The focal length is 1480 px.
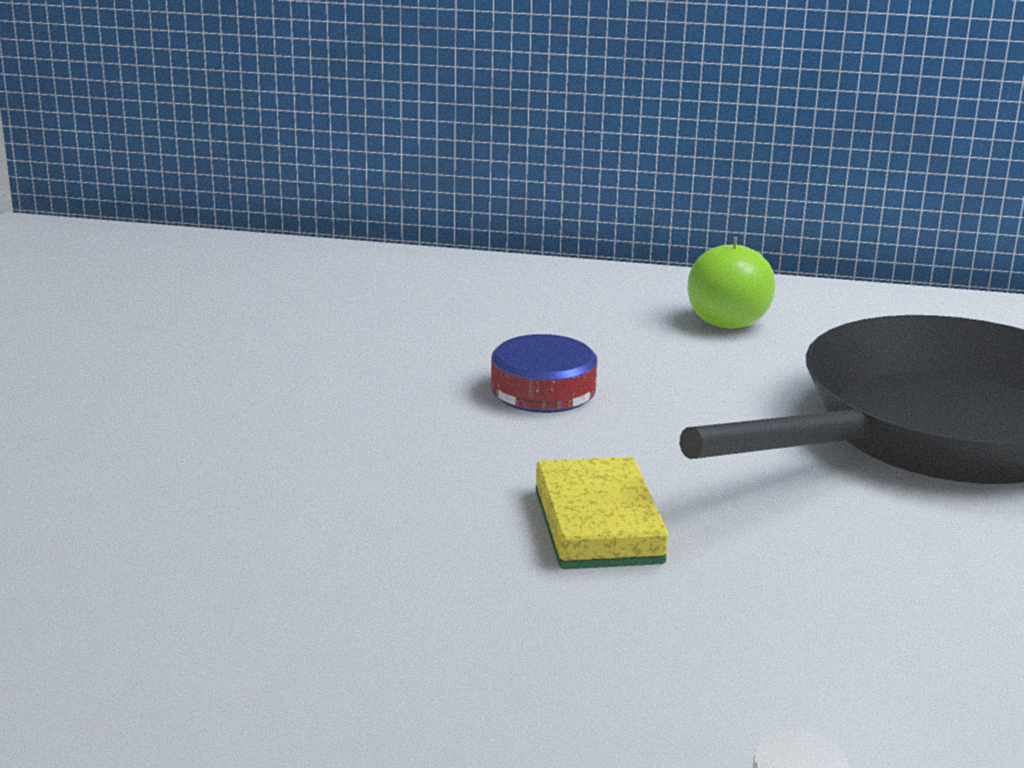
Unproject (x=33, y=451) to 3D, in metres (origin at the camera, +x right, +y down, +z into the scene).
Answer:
(-0.350, 0.049, 1.083)

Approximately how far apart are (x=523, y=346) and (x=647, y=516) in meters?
0.265

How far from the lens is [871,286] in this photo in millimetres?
1435

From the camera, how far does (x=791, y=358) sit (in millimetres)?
1270

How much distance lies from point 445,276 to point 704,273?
0.884ft

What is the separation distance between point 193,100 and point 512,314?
0.442 meters

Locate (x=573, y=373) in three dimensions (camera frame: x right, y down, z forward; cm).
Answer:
(4.8, -0.8, 115.1)

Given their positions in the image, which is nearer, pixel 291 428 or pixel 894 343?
pixel 291 428

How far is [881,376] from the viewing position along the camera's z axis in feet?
4.036

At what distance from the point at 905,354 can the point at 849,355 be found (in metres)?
0.056

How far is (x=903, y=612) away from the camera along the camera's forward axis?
915 millimetres

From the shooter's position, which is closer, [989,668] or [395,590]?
[989,668]

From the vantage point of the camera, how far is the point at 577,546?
944mm

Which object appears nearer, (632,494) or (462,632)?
(462,632)

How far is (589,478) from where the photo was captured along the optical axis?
3.325 ft

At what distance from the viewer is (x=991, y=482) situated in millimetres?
1069

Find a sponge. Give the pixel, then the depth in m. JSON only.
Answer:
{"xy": [600, 513], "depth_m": 0.970}

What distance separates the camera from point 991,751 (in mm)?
794
